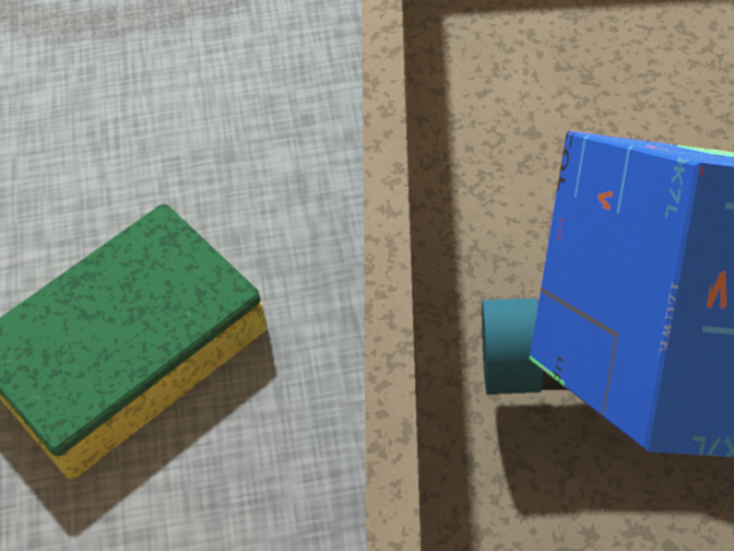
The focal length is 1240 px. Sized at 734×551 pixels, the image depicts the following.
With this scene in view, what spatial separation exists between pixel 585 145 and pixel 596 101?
185mm

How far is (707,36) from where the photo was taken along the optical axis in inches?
19.79

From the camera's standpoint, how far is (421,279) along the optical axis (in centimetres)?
44.5

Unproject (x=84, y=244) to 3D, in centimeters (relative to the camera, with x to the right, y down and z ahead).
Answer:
(-10.6, -1.2, 46.8)

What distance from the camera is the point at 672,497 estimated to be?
39.3 cm

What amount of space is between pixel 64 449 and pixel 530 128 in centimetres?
21.3

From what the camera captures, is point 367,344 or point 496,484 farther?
point 496,484

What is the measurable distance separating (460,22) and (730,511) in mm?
232

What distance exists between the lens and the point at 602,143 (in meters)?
0.299

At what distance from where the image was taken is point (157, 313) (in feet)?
1.375

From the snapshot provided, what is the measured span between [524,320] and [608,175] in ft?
0.311

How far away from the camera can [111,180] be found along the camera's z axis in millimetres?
484

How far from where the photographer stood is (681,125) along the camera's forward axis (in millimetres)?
478

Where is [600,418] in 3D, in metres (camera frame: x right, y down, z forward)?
(0.077, 0.047, 0.410)

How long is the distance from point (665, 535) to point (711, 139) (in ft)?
0.536

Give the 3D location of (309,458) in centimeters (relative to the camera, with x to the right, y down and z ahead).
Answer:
(-1.9, 6.1, 41.2)

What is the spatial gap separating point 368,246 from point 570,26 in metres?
0.191

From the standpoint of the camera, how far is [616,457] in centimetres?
40.2

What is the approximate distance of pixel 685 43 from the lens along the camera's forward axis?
50.1cm
